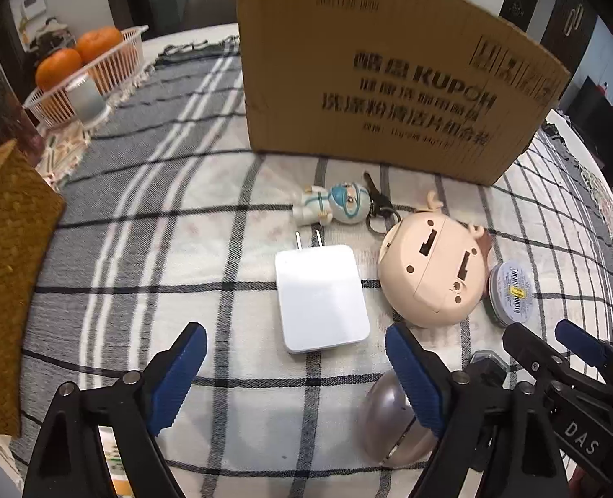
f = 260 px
Depth comparison of the spot at pixel [224, 254] and the white charger at [322, 299]: the farther is the spot at pixel [224, 254].
Given the spot at pixel [514, 245] and the cardboard box at [387, 81], the farther one from the lens is the spot at pixel [514, 245].
The distance from the camera to the spot at pixel [397, 176] is 19.7 cm.
The spot at pixel [488, 346] appears at a camera distance of 13.9 cm.
The image puts the spot at pixel [484, 343] at a depth of 14.0 cm.
The estimated depth of the spot at pixel [386, 59] from the camera is 11.1 cm.
The estimated distance from the white charger at [322, 299] to the cardboard box at [387, 81] is 13.2 cm.
The distance between the lens and the spot at pixel [390, 248] is 13.6 cm.
